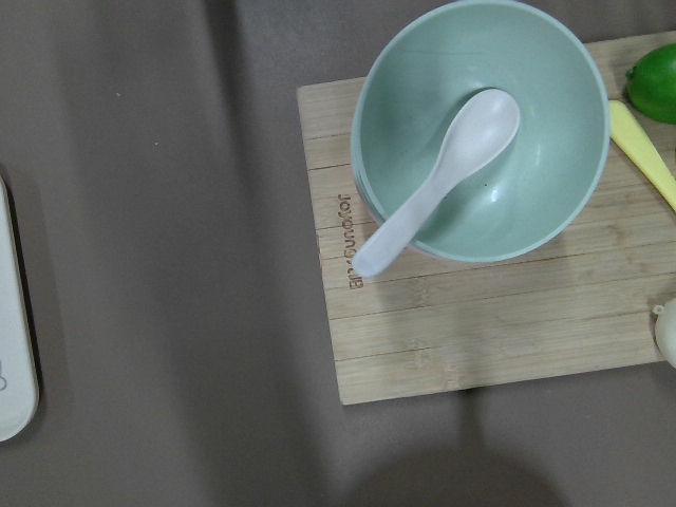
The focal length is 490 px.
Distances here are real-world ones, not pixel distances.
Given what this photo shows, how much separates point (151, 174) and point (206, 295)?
4.05 inches

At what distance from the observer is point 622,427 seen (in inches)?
14.36

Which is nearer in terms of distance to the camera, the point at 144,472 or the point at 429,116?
the point at 429,116

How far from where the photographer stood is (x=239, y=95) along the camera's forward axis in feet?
1.241

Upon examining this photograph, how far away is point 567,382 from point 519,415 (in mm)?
44

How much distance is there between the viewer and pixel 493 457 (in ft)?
1.203

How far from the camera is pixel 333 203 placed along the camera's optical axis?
0.364 metres

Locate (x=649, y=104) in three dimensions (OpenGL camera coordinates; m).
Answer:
(0.215, 0.103, -0.338)

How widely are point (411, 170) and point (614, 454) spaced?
266 mm

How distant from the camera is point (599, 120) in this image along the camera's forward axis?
261mm

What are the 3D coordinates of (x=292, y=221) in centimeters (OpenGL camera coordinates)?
(-3.6, 2.4, -37.4)

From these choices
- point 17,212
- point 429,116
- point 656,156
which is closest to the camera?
point 429,116

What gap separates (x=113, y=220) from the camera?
0.379 meters

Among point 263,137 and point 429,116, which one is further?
point 263,137

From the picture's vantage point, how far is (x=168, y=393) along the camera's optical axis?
14.73 inches

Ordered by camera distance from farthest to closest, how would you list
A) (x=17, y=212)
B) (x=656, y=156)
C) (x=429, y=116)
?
1. (x=17, y=212)
2. (x=656, y=156)
3. (x=429, y=116)

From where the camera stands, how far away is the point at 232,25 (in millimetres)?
380

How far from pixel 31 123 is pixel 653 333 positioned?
1.639 ft

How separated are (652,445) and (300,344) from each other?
27.4 cm

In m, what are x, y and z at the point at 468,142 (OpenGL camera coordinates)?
(0.078, 0.066, -0.294)

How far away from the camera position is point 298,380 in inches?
14.63

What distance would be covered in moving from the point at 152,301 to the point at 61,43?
21.6 cm
